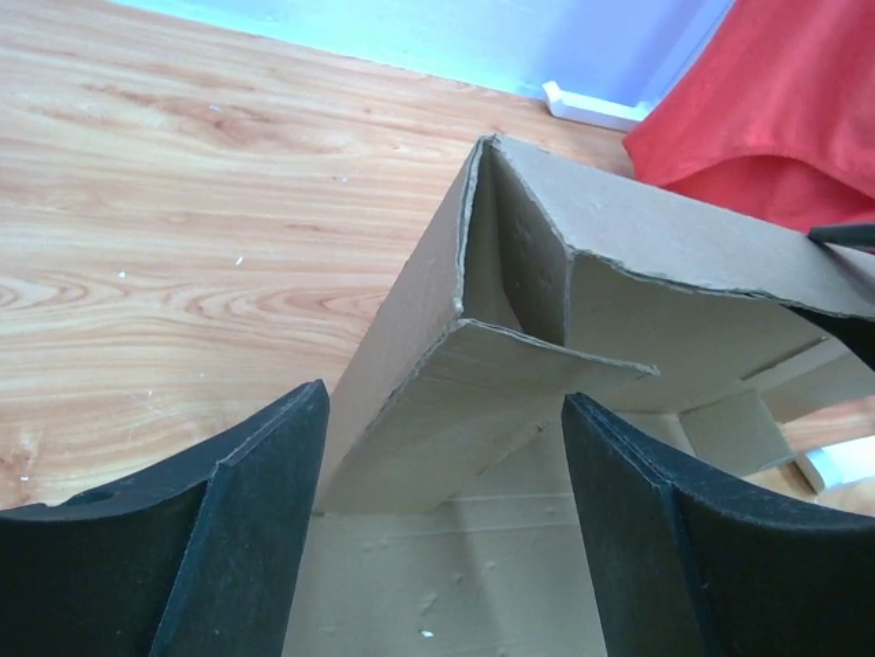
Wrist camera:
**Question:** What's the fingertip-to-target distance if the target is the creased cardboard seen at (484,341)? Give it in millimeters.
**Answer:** 26 millimeters

